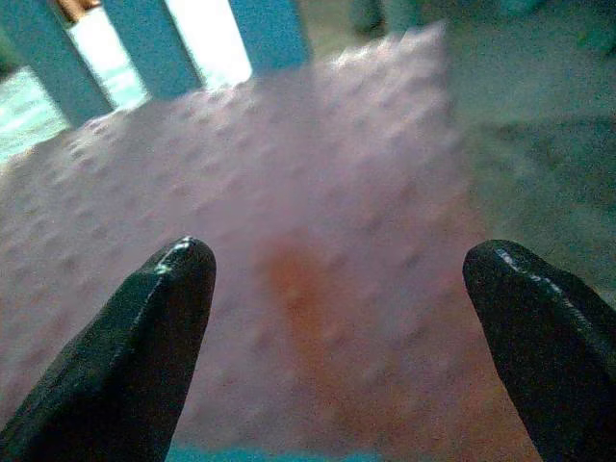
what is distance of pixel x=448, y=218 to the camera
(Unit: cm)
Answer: 13.6 cm.
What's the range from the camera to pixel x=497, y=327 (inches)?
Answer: 3.5 in.
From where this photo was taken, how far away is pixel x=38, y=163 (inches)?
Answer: 10.4 in.
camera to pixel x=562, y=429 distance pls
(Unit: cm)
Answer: 6.8 cm.
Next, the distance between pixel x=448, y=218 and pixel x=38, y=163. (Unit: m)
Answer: 0.268 m.
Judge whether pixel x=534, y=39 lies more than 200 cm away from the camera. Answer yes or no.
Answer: No.
